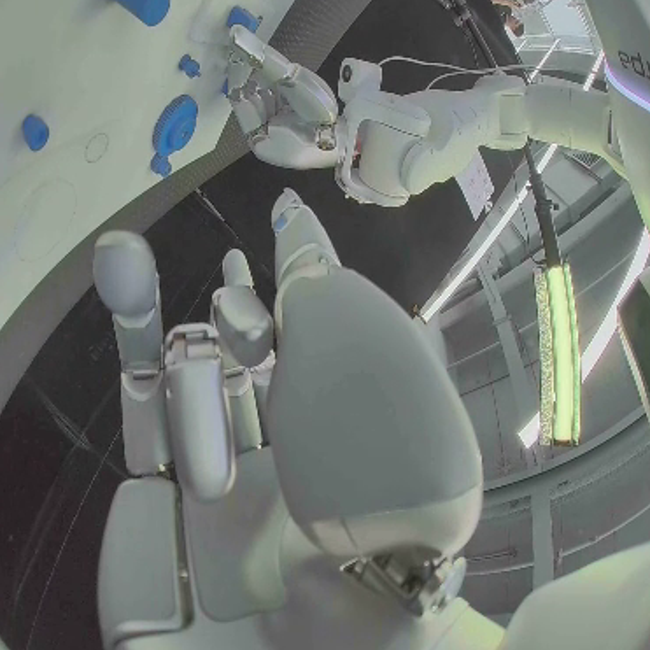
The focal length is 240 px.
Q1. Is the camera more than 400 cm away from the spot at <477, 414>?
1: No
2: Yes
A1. 1

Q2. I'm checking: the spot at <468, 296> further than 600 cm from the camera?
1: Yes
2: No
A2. 2

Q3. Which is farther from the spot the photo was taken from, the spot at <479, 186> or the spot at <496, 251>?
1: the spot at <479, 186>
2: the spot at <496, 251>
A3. 2

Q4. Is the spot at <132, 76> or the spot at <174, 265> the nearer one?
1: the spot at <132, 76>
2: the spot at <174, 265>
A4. 1

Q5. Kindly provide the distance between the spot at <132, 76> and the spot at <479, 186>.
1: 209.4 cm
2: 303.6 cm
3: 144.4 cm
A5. 3

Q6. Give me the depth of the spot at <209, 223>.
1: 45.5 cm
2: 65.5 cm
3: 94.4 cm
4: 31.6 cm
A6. 3

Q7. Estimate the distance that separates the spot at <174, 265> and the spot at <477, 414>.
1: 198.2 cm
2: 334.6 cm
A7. 2

